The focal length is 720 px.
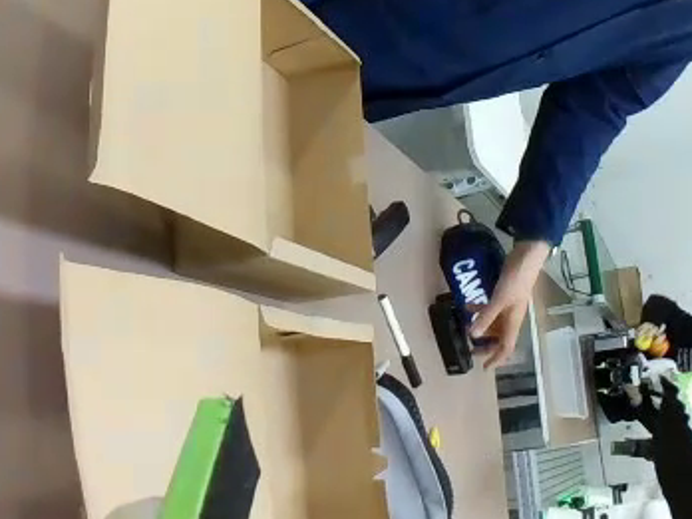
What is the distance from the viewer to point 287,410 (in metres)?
0.647

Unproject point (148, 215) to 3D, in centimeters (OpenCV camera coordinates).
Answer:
(-14.6, -3.1, 51.9)

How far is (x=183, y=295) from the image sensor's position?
0.395 meters

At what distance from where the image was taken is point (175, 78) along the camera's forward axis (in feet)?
1.378

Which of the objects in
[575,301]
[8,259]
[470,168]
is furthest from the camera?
[575,301]

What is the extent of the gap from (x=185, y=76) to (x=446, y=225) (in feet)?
2.543

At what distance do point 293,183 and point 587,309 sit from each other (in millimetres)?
1943

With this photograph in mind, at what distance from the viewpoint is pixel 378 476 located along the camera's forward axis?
0.626m

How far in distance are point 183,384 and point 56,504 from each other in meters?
0.120

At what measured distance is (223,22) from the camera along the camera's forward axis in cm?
48.6

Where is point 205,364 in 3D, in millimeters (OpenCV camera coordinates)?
(-81, 60, 406)

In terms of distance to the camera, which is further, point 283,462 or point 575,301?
point 575,301

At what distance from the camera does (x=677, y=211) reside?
3448mm

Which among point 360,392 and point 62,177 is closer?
point 62,177

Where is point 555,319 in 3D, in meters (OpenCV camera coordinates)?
(0.657, 0.192, 2.201)

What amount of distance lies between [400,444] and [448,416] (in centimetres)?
29.9

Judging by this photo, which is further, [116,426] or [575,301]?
[575,301]

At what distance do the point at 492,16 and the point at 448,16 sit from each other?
5.1 cm

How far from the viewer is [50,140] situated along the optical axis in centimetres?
43.9

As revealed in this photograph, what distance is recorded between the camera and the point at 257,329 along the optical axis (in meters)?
0.477

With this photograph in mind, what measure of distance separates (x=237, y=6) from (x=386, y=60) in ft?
1.228

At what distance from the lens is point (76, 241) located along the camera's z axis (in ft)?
1.473

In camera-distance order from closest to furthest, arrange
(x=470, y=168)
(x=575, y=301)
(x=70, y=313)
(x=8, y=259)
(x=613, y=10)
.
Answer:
(x=70, y=313) → (x=8, y=259) → (x=613, y=10) → (x=470, y=168) → (x=575, y=301)
